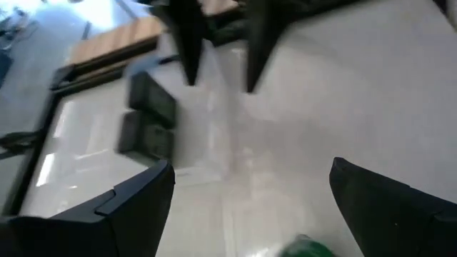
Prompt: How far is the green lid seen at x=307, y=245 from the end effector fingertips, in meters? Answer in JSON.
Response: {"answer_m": 0.150}

